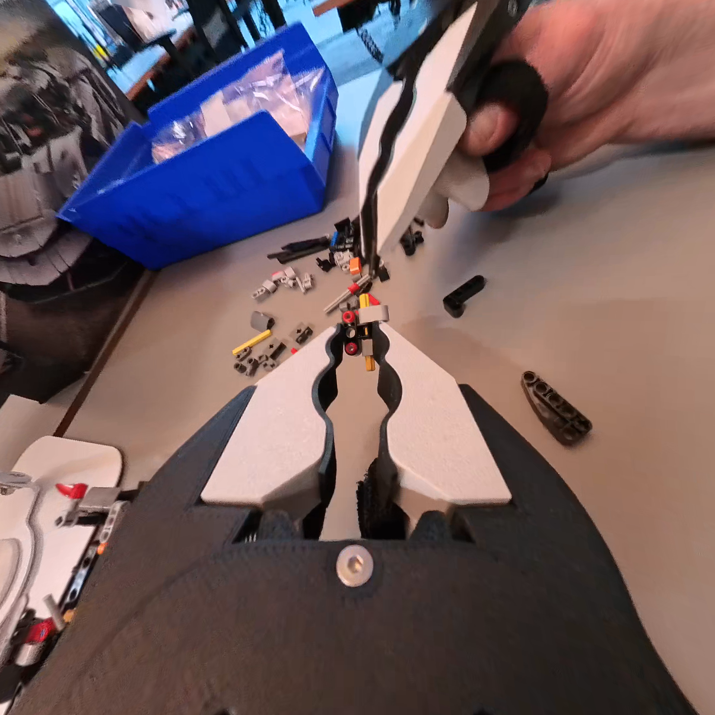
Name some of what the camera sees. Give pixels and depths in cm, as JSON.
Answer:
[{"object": "table", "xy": [580, 271], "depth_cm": 18.7}, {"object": "small sub-assembly", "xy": [361, 333], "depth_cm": 15.3}]

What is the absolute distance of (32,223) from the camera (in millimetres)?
315

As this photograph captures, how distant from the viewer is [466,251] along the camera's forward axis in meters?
0.227

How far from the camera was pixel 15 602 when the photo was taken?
221 millimetres

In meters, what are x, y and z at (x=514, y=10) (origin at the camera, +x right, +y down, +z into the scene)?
(0.060, -0.133, 0.115)

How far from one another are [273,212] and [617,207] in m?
0.296

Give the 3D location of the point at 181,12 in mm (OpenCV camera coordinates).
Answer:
(-1079, -2109, 1835)

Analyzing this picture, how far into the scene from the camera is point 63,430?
316 millimetres

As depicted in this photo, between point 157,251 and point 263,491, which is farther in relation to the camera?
point 157,251

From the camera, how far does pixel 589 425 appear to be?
0.465 feet

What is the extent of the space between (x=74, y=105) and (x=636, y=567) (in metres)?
0.645

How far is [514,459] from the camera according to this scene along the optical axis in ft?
0.233

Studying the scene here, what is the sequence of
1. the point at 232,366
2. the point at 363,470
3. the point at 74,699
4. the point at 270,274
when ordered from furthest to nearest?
the point at 270,274 > the point at 232,366 > the point at 363,470 > the point at 74,699

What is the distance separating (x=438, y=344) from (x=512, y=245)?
0.093 m

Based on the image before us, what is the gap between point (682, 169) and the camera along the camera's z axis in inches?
7.61

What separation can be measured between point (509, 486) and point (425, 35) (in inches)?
7.83

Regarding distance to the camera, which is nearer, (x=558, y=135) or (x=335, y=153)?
(x=558, y=135)

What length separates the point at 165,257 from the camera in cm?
38.6
